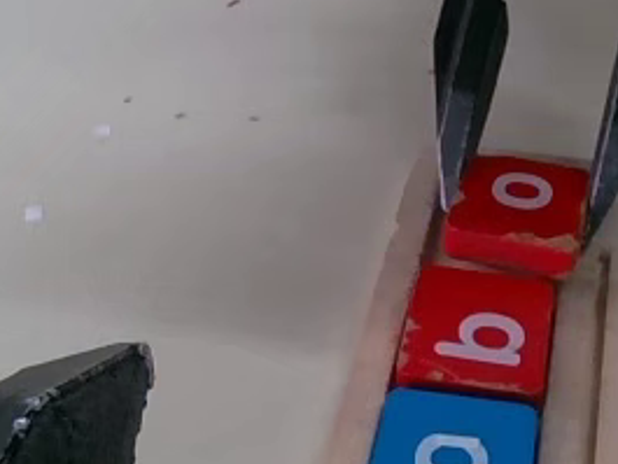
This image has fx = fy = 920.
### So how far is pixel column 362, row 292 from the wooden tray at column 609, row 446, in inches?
Approx. 2.6 inches.

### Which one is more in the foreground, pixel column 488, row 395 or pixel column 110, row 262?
Pixel column 488, row 395.

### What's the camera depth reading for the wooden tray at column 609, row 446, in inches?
Approx. 7.0 inches.

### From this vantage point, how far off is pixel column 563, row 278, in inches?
Approx. 8.2 inches.

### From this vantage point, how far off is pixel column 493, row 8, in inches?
Approx. 8.8 inches.

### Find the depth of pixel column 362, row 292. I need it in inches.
Approx. 8.3 inches.

